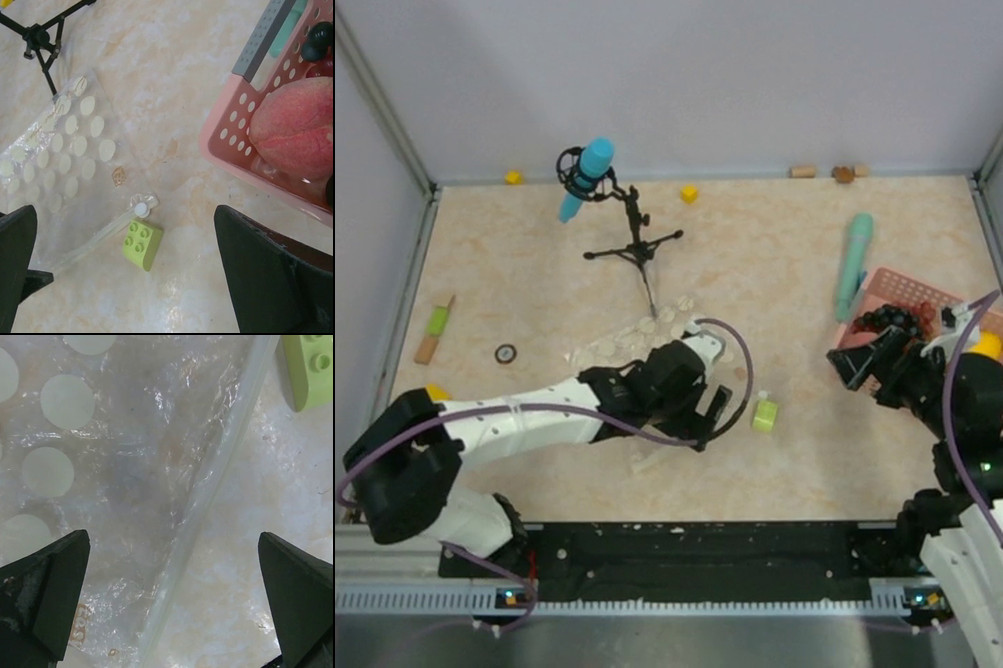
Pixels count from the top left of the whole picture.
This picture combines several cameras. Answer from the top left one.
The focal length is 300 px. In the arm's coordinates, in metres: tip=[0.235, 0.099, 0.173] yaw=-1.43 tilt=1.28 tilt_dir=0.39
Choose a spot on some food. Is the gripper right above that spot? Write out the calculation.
Food: at (324, 139)
Going straight down, the gripper lands at: (243, 235)
Gap right in the picture ≈ 0.082 m
Gap up in the picture ≈ 0.050 m
Picture right, in the arm's axes = (cos(yaw), sin(yaw)) = (cos(-1.43), sin(-1.43)) = (0.140, -0.990)
Picture up, in the arm's axes = (-sin(yaw), cos(yaw)) = (0.990, 0.140)
Move = gap right × picture right + gap up × picture up = 0.082 × (0.140, -0.990) + 0.050 × (0.990, 0.140) = (0.061, -0.074) m
Target = tip + move = (0.235, 0.099) + (0.061, -0.074) = (0.296, 0.025) m
Distance to move = √(0.061² + (-0.074)²) = 0.096 m
Lined up (within 0.02 m)? 0.096 ≥ 0.02, so no
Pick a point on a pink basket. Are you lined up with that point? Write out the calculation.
Pink basket: at (227, 132)
Going straight down, the gripper lands at: (243, 235)
Gap right in the picture ≈ 0.021 m, ignoring height (the point only appears left of the landing spot because of the viewpoint)
Gap up in the picture ≈ 0.071 m
Picture right, in the arm's axes = (cos(yaw), sin(yaw)) = (cos(-1.43), sin(-1.43)) = (0.140, -0.990)
Picture up, in the arm's axes = (-sin(yaw), cos(yaw)) = (0.990, 0.140)
Move = gap right × picture right + gap up × picture up = 0.021 × (0.140, -0.990) + 0.071 × (0.990, 0.140) = (0.073, -0.011) m
Target = tip + move = (0.235, 0.099) + (0.073, -0.011) = (0.308, 0.088) m
Distance to move = √(0.073² + (-0.011)²) = 0.074 m
Lined up (within 0.02 m)? 0.074 ≥ 0.02, so no
